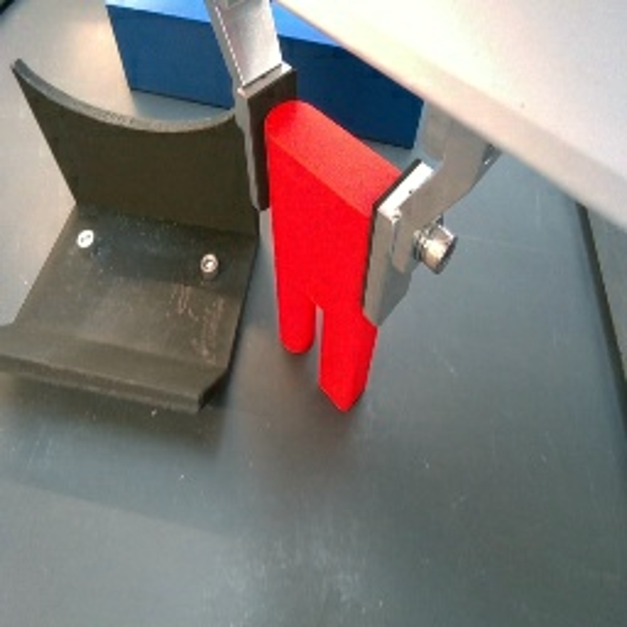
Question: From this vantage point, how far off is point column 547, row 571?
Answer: I'd estimate 167 mm.

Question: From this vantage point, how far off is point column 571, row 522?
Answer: I'd estimate 176 mm.

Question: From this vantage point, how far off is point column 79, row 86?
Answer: I'd estimate 305 mm.

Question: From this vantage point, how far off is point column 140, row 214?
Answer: I'd estimate 238 mm.

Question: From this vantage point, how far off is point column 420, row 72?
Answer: I'd estimate 73 mm.

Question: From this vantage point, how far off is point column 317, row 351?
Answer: I'd estimate 210 mm.

